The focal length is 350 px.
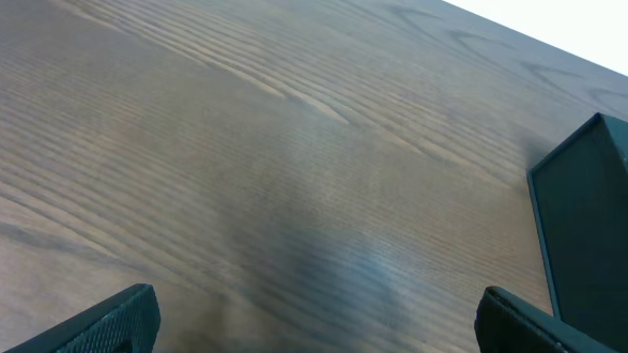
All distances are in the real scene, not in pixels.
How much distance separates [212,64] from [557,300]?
33.3 cm

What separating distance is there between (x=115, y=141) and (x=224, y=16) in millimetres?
193

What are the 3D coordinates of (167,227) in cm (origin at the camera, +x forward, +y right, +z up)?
(21.3, -9.0, -3.1)

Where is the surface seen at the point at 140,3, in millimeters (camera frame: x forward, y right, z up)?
(343, -171, 170)

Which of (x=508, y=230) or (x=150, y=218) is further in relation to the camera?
(x=508, y=230)

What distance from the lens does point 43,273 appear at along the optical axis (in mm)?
182

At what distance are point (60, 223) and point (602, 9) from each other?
0.697m

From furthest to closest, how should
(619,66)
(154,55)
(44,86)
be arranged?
1. (619,66)
2. (154,55)
3. (44,86)

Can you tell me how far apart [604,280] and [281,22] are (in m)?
0.362

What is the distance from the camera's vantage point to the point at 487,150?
1.106 ft

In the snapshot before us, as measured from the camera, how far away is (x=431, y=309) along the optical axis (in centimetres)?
22.3

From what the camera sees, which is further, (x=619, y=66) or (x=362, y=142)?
(x=619, y=66)

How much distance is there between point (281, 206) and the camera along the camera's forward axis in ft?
0.795

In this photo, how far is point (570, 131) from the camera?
0.397 metres

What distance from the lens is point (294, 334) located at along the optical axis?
0.194 meters

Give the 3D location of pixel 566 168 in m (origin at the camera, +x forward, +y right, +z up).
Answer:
(0.282, 0.208, 0.007)

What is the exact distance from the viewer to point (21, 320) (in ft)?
0.550

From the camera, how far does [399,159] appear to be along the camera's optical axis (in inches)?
11.77

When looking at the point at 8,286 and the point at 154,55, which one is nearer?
the point at 8,286

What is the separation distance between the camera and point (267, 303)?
0.201 metres

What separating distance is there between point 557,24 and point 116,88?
1.992ft

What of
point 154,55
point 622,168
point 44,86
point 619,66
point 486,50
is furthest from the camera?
point 619,66

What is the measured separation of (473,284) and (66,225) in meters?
0.264
